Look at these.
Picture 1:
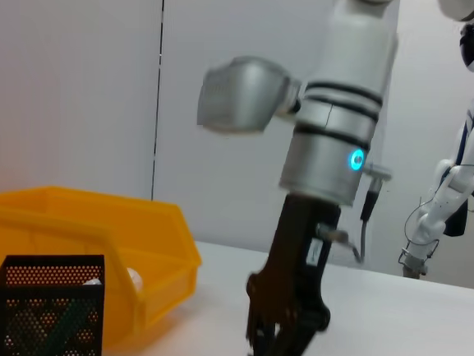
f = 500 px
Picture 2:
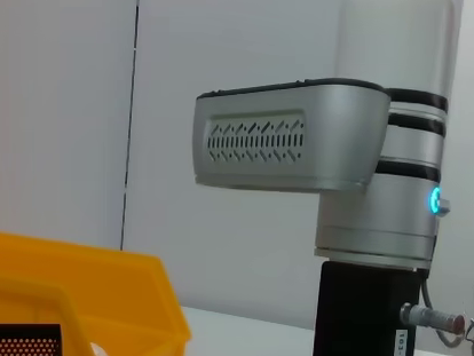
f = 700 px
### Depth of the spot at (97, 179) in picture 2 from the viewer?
That's 90.3 cm.

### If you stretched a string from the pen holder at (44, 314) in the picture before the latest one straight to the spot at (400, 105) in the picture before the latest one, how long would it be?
It's about 238.7 cm.

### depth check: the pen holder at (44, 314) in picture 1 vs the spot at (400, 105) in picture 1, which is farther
The spot at (400, 105) in picture 1 is the farther one.

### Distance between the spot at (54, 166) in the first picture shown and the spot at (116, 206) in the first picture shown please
Approximately 14.9 cm.

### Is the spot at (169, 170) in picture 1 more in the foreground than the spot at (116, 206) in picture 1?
No.

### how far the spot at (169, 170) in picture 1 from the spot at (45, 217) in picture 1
Just about 48.5 cm.

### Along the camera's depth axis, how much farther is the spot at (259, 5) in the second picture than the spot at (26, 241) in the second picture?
By about 28.9 cm.

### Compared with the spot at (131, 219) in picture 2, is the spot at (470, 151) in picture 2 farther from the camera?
Yes.

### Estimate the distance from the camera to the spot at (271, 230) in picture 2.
The spot at (271, 230) in picture 2 sits about 90.7 cm away.

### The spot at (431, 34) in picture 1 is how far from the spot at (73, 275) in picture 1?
About 240.7 cm apart.

